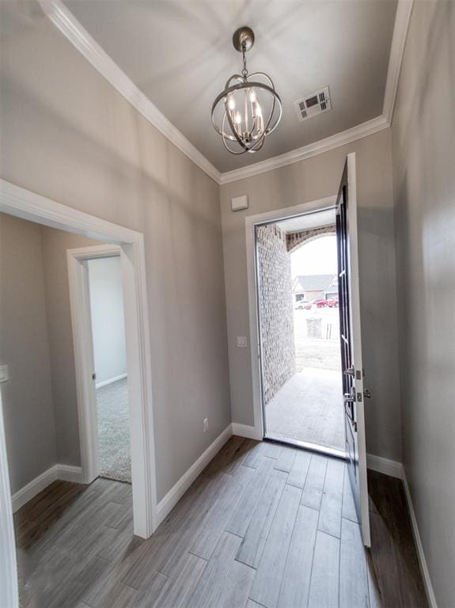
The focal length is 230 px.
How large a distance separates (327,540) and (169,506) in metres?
1.11

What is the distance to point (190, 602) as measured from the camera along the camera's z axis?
3.99 feet

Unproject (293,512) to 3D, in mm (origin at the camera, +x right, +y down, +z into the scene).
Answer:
(481, 1509, 1696)

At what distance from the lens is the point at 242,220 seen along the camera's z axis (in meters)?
2.58

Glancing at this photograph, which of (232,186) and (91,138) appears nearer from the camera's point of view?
(91,138)

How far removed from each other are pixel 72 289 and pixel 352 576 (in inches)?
108

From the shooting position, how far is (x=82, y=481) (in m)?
2.13

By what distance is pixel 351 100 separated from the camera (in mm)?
1732

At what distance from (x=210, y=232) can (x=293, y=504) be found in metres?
2.46

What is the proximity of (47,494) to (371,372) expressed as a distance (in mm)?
2999

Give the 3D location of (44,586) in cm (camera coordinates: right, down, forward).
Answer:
(-103, 159, 132)

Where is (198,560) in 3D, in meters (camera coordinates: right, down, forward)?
(-0.18, 1.54, 1.41)

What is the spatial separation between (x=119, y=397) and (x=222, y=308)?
10.1 ft

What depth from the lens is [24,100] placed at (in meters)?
1.00

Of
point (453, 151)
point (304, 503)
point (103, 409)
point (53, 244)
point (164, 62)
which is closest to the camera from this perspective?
point (453, 151)

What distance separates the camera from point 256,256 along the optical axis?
8.47 ft

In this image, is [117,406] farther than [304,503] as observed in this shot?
Yes

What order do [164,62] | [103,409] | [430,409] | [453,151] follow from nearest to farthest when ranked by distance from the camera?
[453,151] < [430,409] < [164,62] < [103,409]

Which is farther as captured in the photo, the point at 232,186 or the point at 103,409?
the point at 103,409

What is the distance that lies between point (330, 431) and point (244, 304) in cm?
176

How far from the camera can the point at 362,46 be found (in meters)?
1.36

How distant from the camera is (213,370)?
8.01 feet

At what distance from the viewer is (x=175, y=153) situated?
2.00 metres
